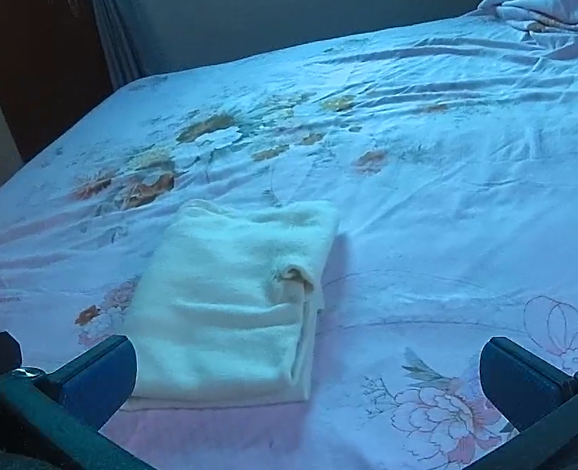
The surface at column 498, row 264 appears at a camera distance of 0.45 m.
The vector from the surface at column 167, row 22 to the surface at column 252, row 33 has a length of 0.41 m.
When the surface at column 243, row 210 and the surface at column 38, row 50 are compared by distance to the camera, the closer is the surface at column 243, row 210.
